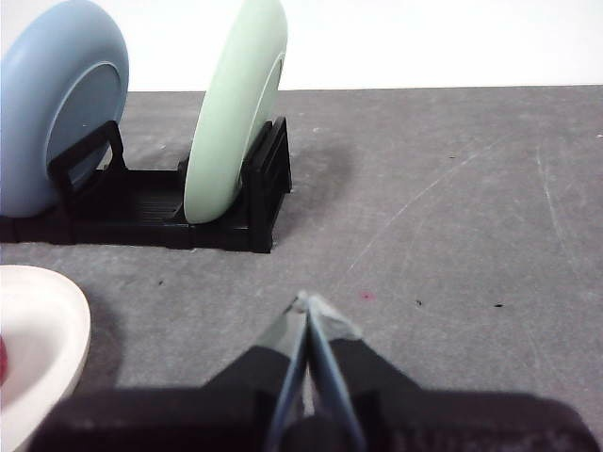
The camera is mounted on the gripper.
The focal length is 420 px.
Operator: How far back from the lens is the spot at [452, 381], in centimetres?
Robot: Roughly 24.3 centimetres from the viewpoint.
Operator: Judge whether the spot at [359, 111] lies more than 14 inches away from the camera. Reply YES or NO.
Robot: YES.
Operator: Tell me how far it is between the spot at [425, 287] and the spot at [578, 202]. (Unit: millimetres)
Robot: 192 millimetres or so.
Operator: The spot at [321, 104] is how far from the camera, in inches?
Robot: Depth: 26.4 inches.
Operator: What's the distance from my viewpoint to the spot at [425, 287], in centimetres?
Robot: I'd say 30.8 centimetres.
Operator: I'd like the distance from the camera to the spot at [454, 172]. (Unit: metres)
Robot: Depth: 0.454 metres.
